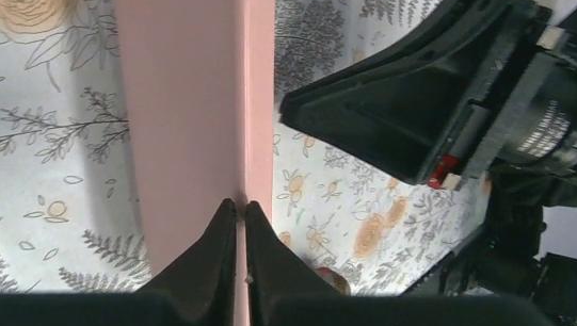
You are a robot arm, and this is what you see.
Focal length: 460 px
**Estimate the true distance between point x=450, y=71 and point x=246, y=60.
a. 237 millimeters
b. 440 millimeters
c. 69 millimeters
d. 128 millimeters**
d

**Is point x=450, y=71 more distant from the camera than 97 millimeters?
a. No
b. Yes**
b

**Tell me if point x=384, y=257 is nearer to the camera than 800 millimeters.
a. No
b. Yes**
b

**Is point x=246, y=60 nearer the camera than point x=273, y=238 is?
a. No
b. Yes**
a

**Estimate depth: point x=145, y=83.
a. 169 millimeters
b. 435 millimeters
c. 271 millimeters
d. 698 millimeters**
a

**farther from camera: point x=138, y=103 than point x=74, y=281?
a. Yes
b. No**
b

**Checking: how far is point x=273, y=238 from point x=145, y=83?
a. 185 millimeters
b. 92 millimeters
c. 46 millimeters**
b

